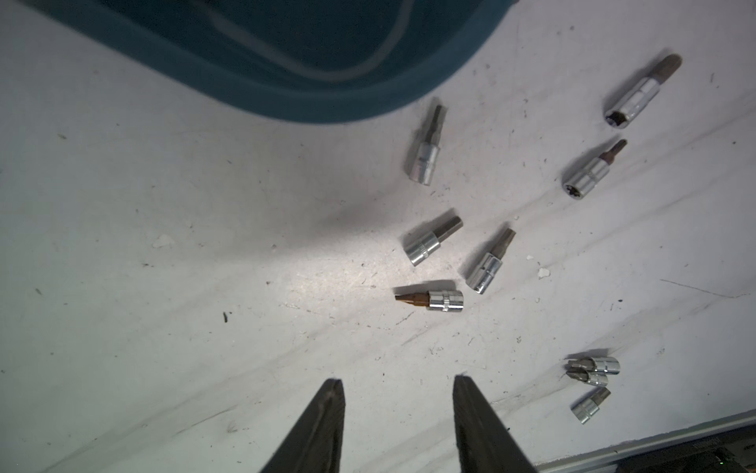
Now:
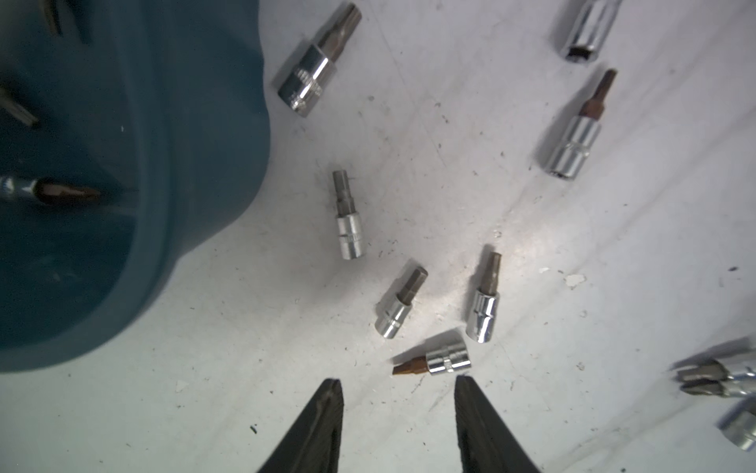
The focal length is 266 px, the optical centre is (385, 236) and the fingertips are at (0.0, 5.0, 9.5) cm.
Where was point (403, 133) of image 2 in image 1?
[494, 106]
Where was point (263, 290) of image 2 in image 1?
[316, 176]
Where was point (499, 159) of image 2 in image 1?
[542, 163]
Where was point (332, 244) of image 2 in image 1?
[403, 165]
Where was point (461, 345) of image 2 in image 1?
[459, 293]
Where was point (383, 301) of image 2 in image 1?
[416, 233]
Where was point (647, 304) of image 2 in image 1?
[572, 307]
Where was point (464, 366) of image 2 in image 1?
[457, 309]
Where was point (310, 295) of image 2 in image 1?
[358, 202]
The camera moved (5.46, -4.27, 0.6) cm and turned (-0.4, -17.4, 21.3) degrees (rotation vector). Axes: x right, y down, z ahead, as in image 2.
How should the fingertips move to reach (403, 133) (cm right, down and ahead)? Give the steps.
Match in image 1: (494, 106)
Lens distortion: small
Corrected for the turn = (494, 106) rotated by (0.4, 17.4, -21.3) degrees = (533, 30)
Disparity in x = 533 − 403 = 130 px
Pixels from centre = 533 − 385 = 148 px
Depth = (focal length × move right − pixels from centre × move ahead) ÷ disparity = (266 × 5.46 − 148 × 0.6) ÷ 130 = (1452.36 − 88.8) ÷ 130 = 1363.56 ÷ 130 = 10.5 cm
Right of the camera ≈ 0.7 cm
Down from the camera ≈ -3.8 cm
From the fingertips = (right, down, depth) − fingertips = (0.7, -3.8, 10.5) − (0.0, 5.0, 9.5) = (0.7, -8.8, 1.0) cm
Between the fingers? no
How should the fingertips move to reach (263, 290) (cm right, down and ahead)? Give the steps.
Match in image 1: (316, 176)
Lens distortion: small
Corrected for the turn = (316, 176) rotated by (0.4, 17.4, -21.3) degrees = (380, 190)
Disparity in x = 380 − 263 = 117 px
Pixels from centre = 380 − 385 = -5 px
Depth = (focal length × move right − pixels from centre × move ahead) ÷ disparity = (266 × 5.46 − (-5) × 0.6) ÷ 117 = (1452.36 − (-3)) ÷ 117 = 1455.36 ÷ 117 = 12.4 cm
Right of the camera = (x − centre x) × depth ÷ focal length = (263 − 385) × 12.4 ÷ 266 = -5.7 cm
Down from the camera = (y − centre y) × depth ÷ focal length = (290 − 236) × 12.4 ÷ 266 = 2.5 cm
From the fingertips = (right, down, depth) − fingertips = (-5.7, 2.5, 12.4) − (0.0, 5.0, 9.5) = (-5.7, -2.5, 2.9) cm
Between the fingers? no
